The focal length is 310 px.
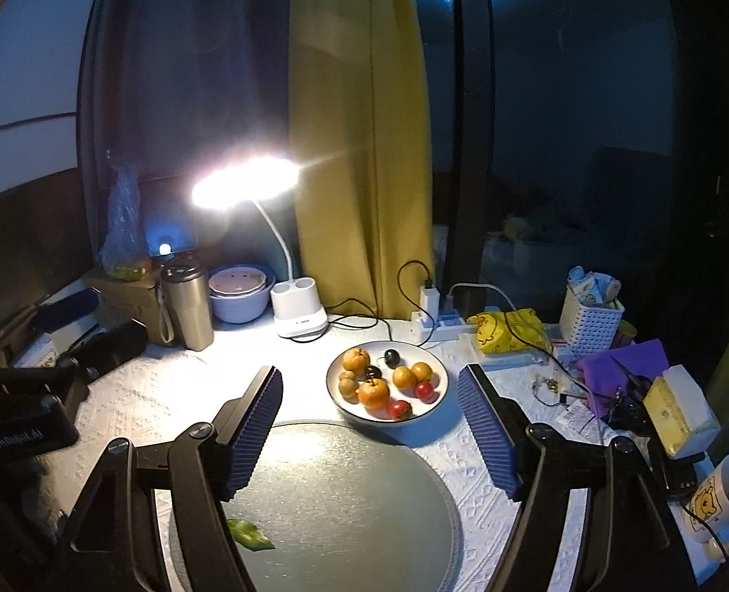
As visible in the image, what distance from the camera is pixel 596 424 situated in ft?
1.008

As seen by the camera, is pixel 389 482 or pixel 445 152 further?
pixel 445 152

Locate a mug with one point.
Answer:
[720,495]

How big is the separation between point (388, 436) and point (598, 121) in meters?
0.733

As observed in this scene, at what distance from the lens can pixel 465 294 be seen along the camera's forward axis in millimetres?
547

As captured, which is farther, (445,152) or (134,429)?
(445,152)

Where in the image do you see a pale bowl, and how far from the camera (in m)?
[239, 291], 0.549 m

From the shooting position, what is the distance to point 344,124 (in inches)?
16.53

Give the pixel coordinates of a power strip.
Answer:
(439, 327)

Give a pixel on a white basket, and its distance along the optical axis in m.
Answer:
[592, 320], 0.423 m

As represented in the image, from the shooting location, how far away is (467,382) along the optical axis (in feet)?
0.351

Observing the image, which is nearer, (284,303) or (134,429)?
(134,429)

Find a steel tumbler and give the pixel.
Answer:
(187,307)

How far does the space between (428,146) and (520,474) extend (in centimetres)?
45.2

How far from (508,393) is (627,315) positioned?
50.5 centimetres

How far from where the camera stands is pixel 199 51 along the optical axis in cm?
40.9

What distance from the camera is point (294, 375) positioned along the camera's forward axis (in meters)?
0.478

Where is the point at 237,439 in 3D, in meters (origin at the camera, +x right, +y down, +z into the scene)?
(-0.035, 0.040, 0.074)

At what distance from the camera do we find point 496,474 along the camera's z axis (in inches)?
2.86

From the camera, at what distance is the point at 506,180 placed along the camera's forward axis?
0.528m

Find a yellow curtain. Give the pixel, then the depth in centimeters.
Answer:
[356,134], 44.2 centimeters

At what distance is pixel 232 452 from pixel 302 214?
523 mm

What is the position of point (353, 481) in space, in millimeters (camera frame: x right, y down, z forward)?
(-14, 213, 308)
